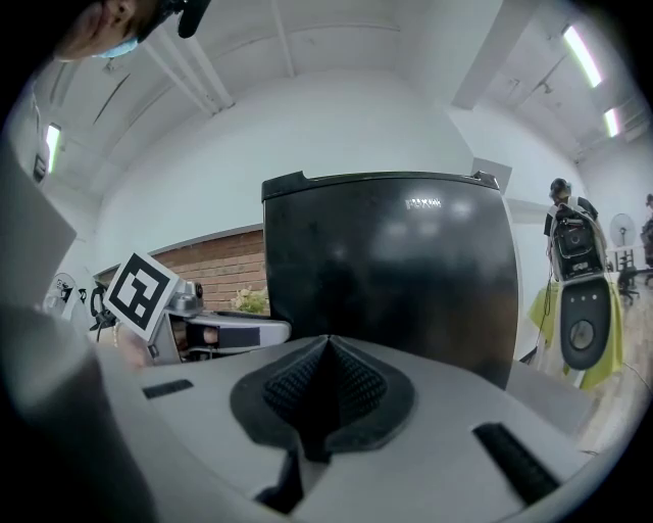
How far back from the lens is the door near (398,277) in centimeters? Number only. 17.0
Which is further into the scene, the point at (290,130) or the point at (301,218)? point at (290,130)
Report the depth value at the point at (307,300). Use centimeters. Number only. 17.5
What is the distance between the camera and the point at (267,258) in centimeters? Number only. 18.3
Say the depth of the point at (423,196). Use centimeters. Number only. 17.4
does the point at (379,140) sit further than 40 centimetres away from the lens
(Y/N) Y
